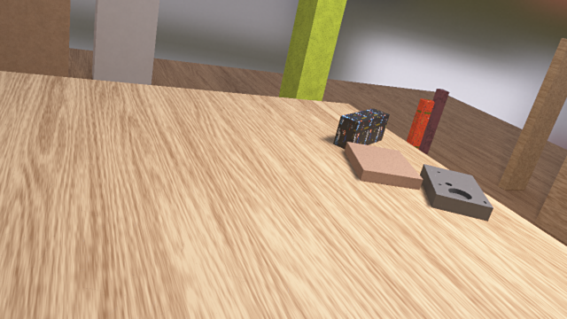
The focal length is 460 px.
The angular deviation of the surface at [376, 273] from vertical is 90 degrees.
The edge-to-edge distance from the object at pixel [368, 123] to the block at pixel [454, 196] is 15.6 cm.
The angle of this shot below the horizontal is 22 degrees.
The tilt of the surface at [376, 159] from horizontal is 0 degrees.
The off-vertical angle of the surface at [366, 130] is 0 degrees.
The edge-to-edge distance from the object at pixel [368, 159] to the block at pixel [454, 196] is 1.3 cm.
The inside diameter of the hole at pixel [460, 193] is 4.4 cm.
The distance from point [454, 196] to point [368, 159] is 18.3 cm.
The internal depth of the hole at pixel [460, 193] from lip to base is 1.0 cm.
